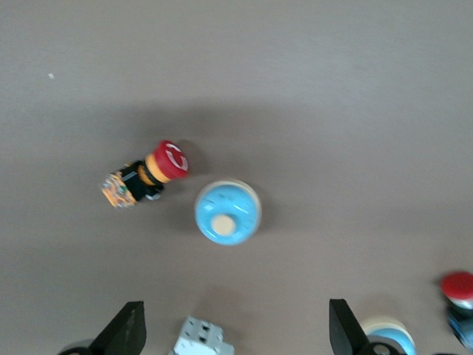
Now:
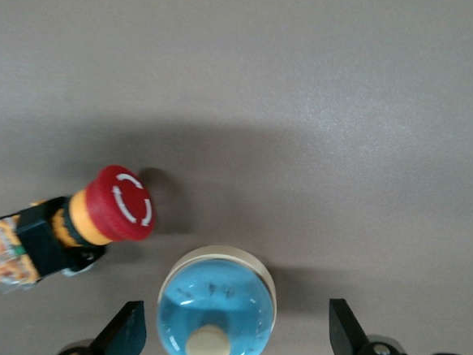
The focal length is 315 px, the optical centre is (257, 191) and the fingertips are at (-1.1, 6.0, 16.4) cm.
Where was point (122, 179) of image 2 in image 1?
[169, 146]
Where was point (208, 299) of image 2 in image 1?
[222, 203]
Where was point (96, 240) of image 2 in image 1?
[162, 180]
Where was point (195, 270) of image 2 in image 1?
[214, 190]
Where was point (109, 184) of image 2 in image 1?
[164, 149]
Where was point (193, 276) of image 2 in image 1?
[213, 191]
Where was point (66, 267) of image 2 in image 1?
[148, 195]
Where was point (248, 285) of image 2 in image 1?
[244, 196]
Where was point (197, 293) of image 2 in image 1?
[216, 200]
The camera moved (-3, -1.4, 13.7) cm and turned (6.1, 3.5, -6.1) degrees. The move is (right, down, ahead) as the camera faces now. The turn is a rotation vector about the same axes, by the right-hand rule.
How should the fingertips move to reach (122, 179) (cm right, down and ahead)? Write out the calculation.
Match in image 1: (169, 146)
Lens distortion: small
With the camera's turn undone = (169, 146) rotated by (-6.1, -3.5, 6.1) degrees = (153, 169)
Shift in x = 153 - 122 = 31 px
Pixels from centre = 153 - 257 = -104 px
Depth = (focal length * move right - pixels from centre * move ahead) / shift = (315 * (-3) - (-104) * 13.7) / 31 = (-945 - (-1424.8)) / 31 = 479.8 / 31 = 15.5 cm
Right of the camera = (x - centre x) * depth / focal length = (122 - 257) * 15.5 / 315 = -6.6 cm
Down from the camera = (y - centre y) * depth / focal length = (179 - 191) * 15.5 / 315 = -0.6 cm
From the fingertips = (right, down, depth) - fingertips = (-6.6, -0.6, 15.5) - (-1.1, 6.0, 16.4) = (-5.5, -6.6, -0.9) cm
Is that point where the fingertips would close? no
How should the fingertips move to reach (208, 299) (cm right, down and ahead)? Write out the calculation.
Match in image 1: (222, 203)
Lens distortion: small
With the camera's turn undone = (222, 203) rotated by (-6.1, -3.5, 6.1) degrees = (199, 232)
Shift in y = 232 - 299 = -67 px
Pixels from centre = 232 - 191 = 41 px
Depth = (focal length * move down - pixels from centre * move ahead) / shift = (315 * (-1.4) - 41 * 13.7) / (-67) = (-441 - 561.7) / (-67) = -1002.7 / (-67) = 15.0 cm
Right of the camera = (x - centre x) * depth / focal length = (208 - 257) * 15.0 / 315 = -2.3 cm
Down from the camera = (y - centre y) * depth / focal length = (299 - 191) * 15.0 / 315 = 5.1 cm
From the fingertips = (right, down, depth) - fingertips = (-2.3, 5.1, 15.0) - (-1.1, 6.0, 16.4) = (-1.2, -0.9, -1.4) cm
Is that point where the fingertips would close? maybe
